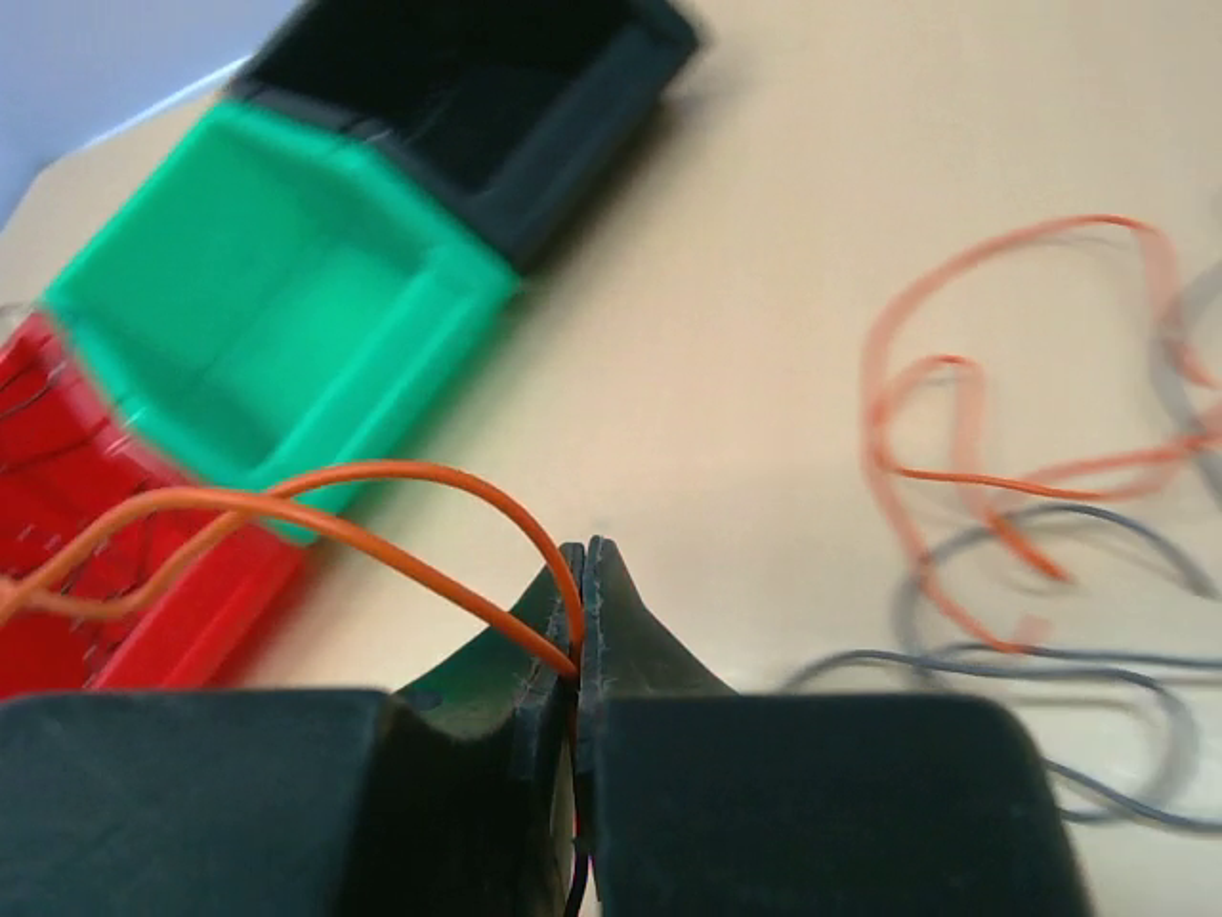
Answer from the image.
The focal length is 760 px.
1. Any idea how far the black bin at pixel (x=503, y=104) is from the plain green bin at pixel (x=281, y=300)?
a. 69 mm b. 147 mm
b
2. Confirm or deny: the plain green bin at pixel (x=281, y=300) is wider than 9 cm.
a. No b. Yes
b
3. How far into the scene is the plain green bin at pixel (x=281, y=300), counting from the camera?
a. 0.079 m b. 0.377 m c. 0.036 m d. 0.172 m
b
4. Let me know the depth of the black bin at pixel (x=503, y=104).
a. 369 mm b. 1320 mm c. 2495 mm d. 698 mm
a
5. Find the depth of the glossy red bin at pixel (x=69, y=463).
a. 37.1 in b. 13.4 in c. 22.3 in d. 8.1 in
b
